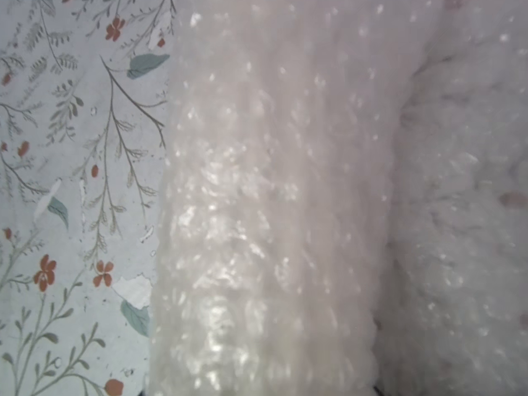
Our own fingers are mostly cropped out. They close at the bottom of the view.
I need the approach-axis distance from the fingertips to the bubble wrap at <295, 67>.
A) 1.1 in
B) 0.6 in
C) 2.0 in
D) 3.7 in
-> B) 0.6 in
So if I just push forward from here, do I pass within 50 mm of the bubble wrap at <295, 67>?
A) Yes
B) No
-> B) No
